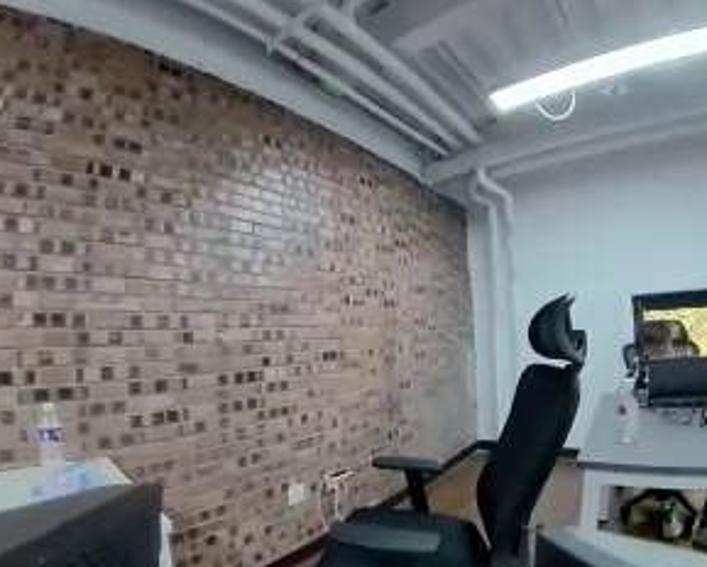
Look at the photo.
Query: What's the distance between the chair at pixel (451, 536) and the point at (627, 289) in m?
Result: 2.54m
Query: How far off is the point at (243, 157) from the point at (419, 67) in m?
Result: 1.51m
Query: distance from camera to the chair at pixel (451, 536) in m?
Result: 0.98m
